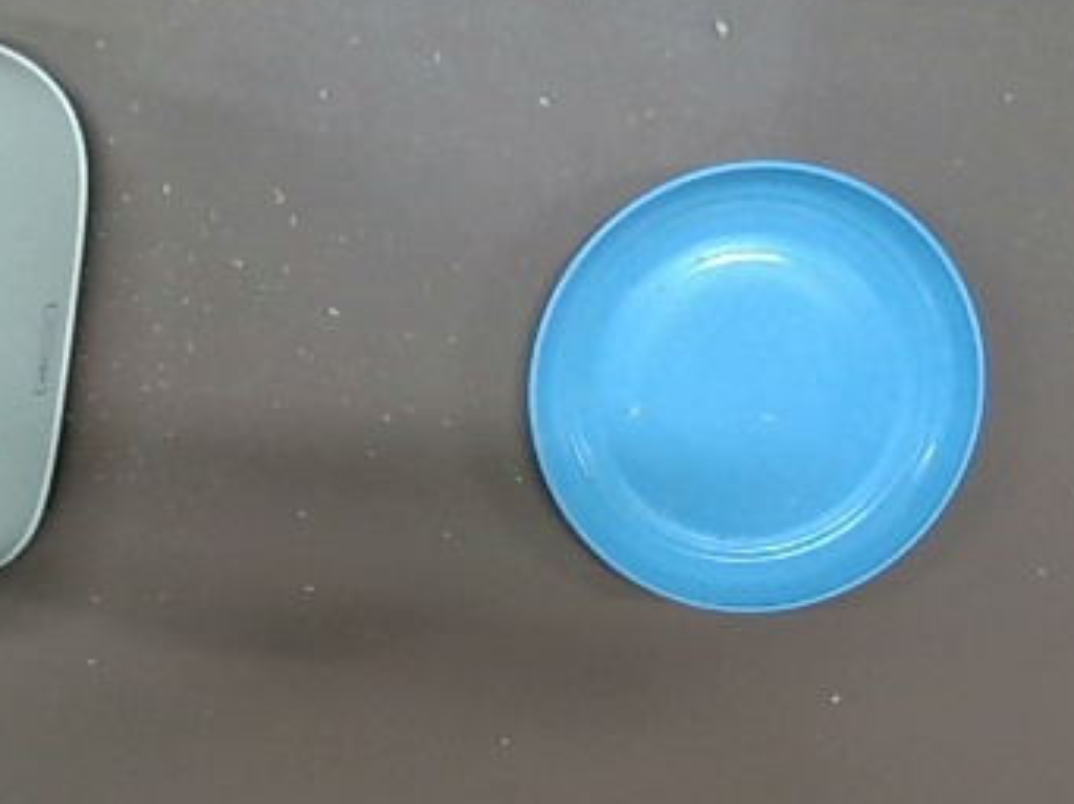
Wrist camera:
Tell me if the blue plate at pixel column 755, row 372 is wider than 50 centimetres.
Answer:
No
